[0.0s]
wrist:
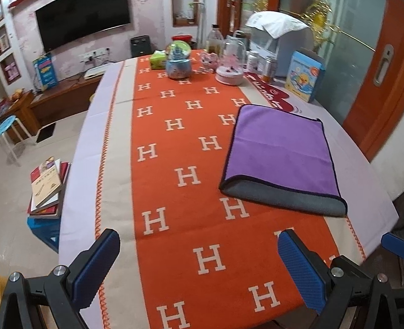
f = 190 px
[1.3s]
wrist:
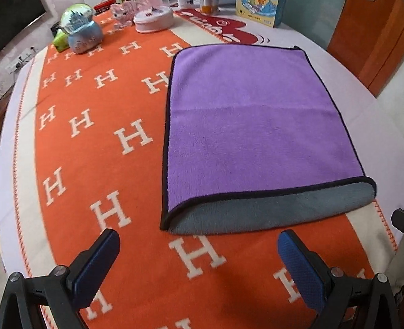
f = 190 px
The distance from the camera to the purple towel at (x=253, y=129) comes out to 24.2 centimetres.
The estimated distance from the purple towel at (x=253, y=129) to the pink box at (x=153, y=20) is 37.7 centimetres.
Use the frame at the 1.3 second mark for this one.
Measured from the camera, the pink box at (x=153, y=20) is 35.4 centimetres away.
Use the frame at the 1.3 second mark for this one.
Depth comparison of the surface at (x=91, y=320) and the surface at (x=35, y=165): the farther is the surface at (x=35, y=165).
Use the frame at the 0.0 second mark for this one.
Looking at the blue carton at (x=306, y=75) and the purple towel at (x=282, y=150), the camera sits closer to the purple towel.
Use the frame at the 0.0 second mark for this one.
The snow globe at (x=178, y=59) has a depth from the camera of 63.6 centimetres.
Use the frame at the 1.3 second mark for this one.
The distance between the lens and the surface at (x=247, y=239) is 19.1 centimetres.
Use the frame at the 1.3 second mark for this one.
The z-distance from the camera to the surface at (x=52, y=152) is 25.0 centimetres.
